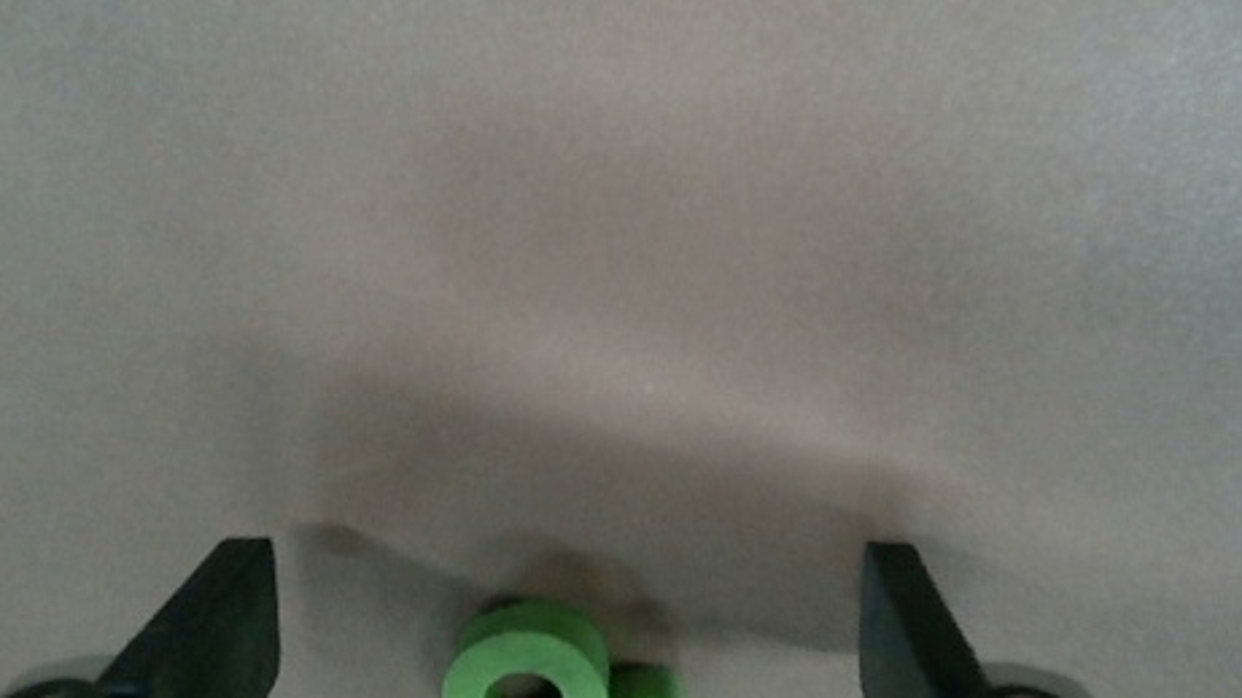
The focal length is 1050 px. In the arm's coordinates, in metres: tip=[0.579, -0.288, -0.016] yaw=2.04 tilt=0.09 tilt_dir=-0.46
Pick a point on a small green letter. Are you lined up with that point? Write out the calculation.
Small green letter: pixel (561, 693)
Spot straight below the gripper: (568, 605)
Offset right in the picture ~ 0.000 m
Offset up in the picture ~ -0.009 m
Picture right, in the arm's axes = (cos(yaw), sin(yaw)) = (cos(2.04), sin(2.04)) = (-0.452, 0.892)
Picture up, in the arm's axes = (-sin(yaw), cos(yaw)) = (-0.892, -0.452)
Move = offset right * picture right + offset up * picture up = 0.000 * (-0.452, 0.892) + (-0.009) * (-0.892, -0.452) = (0.008, 0.004) m
New position = tip + move = (0.579, -0.288) + (0.008, 0.004) = (0.587, -0.284) m
Length of the move = sqrt(0.008**2 + 0.004**2) = 0.009 m
Lined up (within 0.02 m)? 0.009 < 0.02, so yes
